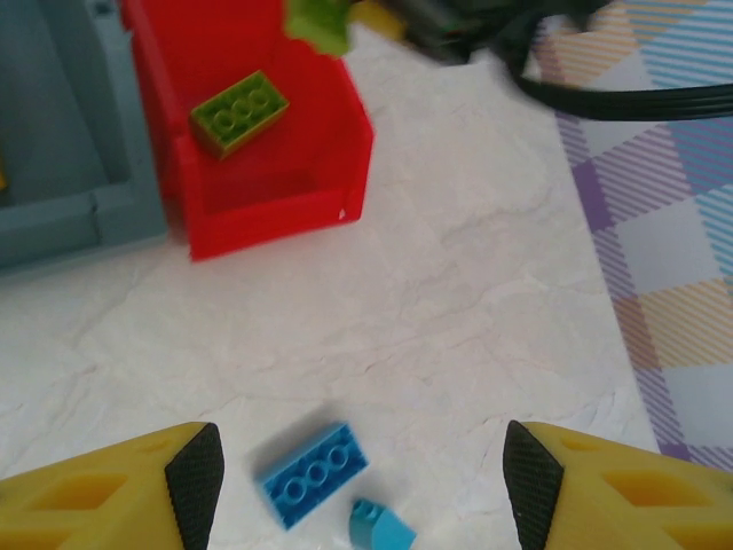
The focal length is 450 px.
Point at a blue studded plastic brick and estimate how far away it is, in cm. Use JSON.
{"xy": [296, 484], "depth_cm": 26.5}
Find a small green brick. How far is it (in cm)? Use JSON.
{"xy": [237, 114], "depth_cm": 30.3}
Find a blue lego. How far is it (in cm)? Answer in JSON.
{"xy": [375, 527], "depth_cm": 26.7}
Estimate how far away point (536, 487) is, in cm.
7.7
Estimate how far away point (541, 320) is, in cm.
42.2
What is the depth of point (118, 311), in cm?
26.0
